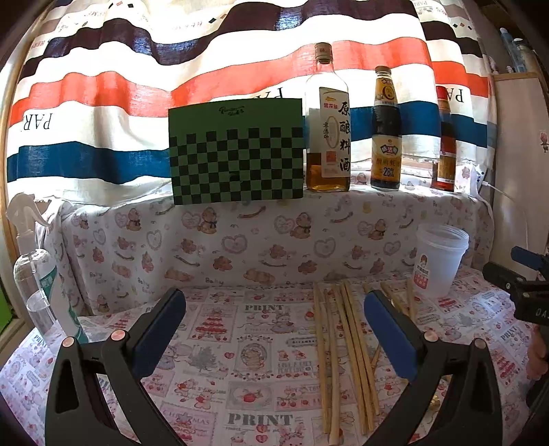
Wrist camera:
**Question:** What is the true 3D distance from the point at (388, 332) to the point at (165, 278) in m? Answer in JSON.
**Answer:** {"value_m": 0.325}

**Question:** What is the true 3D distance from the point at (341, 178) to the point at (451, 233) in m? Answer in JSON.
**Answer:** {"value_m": 0.222}

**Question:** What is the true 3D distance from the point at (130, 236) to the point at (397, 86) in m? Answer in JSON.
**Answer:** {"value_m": 0.548}

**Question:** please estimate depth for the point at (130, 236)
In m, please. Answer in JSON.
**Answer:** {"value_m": 0.289}

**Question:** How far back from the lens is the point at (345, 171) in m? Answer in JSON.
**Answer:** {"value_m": 0.304}

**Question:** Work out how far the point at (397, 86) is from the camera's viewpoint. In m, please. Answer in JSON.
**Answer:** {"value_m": 0.280}

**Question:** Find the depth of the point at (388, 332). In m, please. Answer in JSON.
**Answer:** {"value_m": 0.074}

